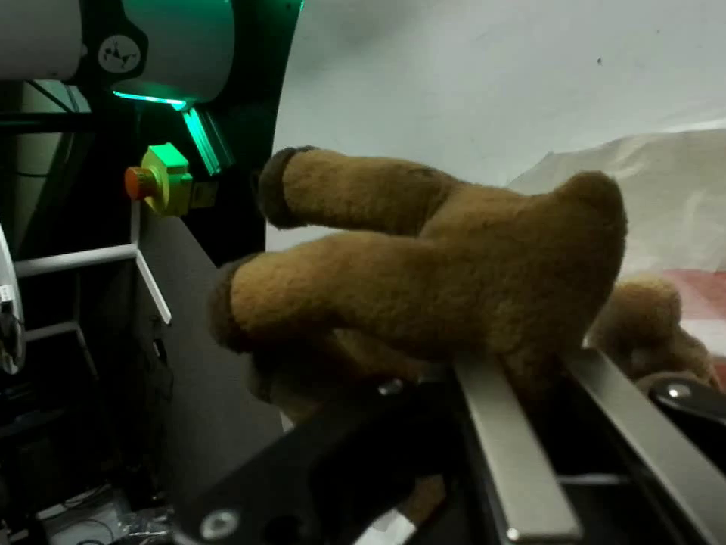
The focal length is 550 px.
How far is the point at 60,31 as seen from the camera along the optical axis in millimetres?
482

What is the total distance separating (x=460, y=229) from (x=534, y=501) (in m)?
0.06

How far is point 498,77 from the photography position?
278 mm

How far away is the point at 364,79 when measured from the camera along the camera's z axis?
0.34 m

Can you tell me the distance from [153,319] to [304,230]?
301.9 centimetres

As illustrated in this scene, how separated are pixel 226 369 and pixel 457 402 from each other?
268.2 cm

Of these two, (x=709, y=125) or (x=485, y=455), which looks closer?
(x=485, y=455)

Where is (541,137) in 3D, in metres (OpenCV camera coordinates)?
(0.087, -0.066, 0.267)

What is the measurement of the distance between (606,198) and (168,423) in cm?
358.5

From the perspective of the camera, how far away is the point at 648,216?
9.34 inches

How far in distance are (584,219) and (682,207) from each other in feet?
0.46

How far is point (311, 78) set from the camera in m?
0.38

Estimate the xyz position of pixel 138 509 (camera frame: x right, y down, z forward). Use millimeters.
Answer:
(-1459, 1546, 3715)

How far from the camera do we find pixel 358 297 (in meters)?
0.12

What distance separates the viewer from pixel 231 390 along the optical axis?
2.68 metres

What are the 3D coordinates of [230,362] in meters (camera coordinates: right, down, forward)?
(-0.616, 0.422, 2.633)

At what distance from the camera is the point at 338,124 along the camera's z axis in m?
0.37

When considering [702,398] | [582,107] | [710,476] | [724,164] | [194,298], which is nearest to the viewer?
[710,476]

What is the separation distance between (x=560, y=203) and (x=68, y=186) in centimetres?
316.0

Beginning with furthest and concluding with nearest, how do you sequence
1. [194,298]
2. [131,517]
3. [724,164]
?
[131,517]
[194,298]
[724,164]

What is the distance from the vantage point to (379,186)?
13.4cm

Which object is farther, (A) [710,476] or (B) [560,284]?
(B) [560,284]

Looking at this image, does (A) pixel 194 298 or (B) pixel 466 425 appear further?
(A) pixel 194 298
